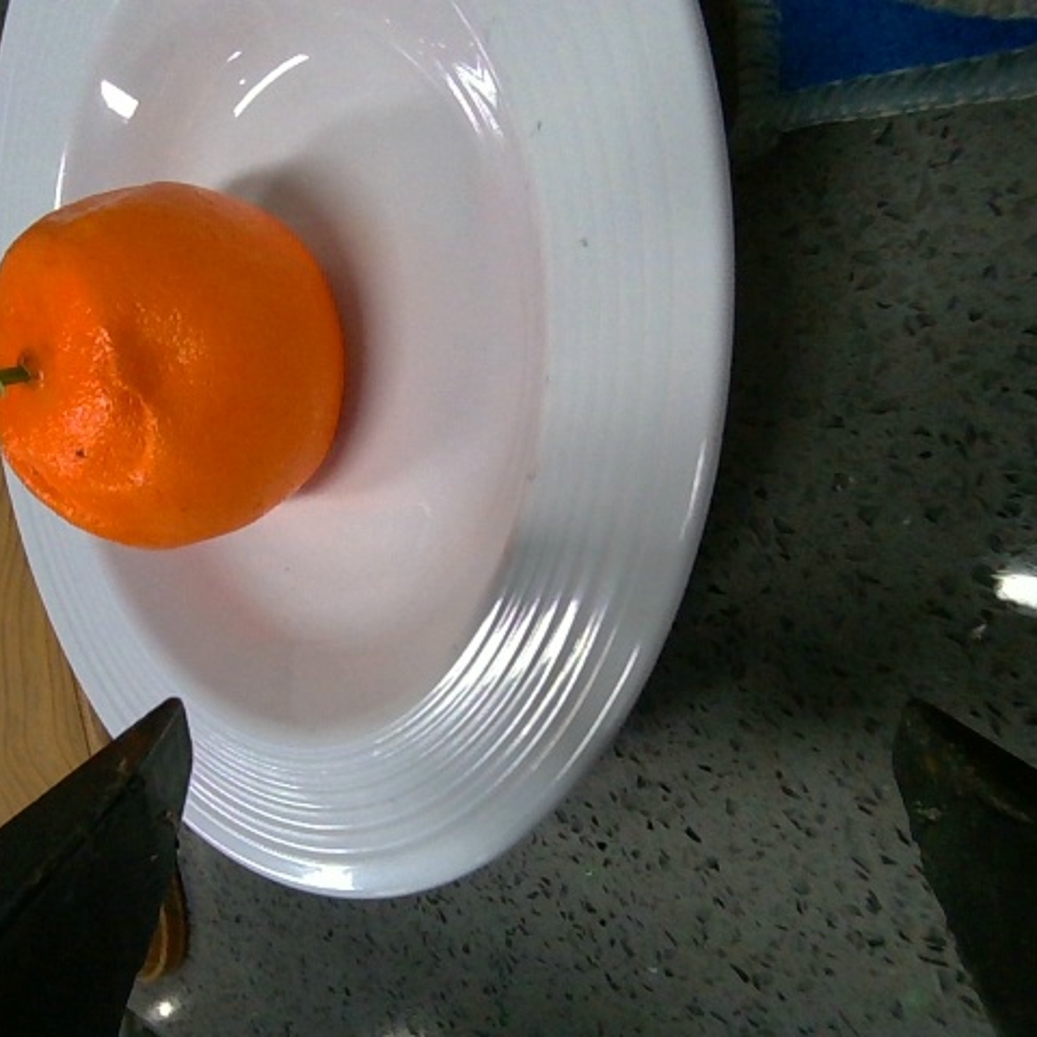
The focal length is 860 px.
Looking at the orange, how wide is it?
~2.5in.
